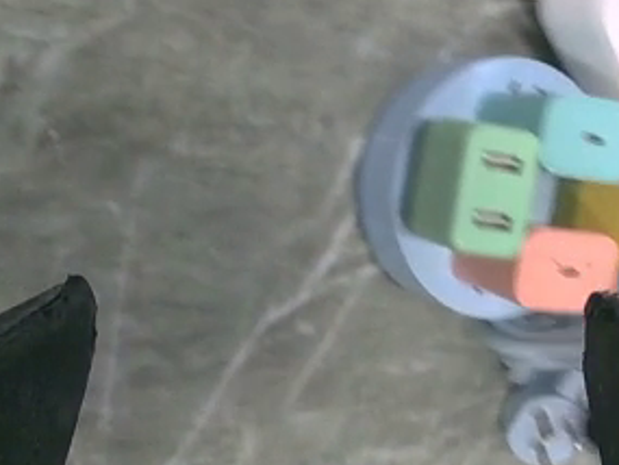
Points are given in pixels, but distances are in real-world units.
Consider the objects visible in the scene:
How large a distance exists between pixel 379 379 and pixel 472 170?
133 millimetres

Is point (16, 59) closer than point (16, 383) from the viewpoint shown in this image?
No

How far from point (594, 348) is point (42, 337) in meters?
0.088

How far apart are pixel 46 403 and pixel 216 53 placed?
18.0 centimetres

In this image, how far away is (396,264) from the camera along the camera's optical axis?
322 mm

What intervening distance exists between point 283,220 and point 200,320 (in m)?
0.047

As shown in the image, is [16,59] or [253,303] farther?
[253,303]

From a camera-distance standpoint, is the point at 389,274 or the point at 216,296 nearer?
the point at 216,296

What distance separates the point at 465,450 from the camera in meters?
0.390

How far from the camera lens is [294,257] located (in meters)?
0.324

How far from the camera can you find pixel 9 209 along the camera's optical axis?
27.5cm

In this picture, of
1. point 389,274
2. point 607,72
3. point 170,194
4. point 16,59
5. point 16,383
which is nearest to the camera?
point 16,383

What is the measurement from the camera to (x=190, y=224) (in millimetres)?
302

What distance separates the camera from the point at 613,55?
308 mm

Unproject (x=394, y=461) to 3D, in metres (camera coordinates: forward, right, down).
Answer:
(0.372, 0.037, 0.100)

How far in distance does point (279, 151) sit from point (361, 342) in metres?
0.090

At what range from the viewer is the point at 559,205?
12.33 inches

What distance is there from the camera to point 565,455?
0.383 metres

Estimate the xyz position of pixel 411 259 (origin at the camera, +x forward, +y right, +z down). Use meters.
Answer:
(0.309, 0.037, 0.010)

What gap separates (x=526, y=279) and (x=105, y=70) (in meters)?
0.152

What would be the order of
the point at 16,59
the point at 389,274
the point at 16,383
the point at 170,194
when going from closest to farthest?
the point at 16,383 → the point at 16,59 → the point at 170,194 → the point at 389,274

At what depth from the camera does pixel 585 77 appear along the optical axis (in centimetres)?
32.7

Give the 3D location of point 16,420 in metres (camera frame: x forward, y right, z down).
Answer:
(0.121, -0.040, 0.026)
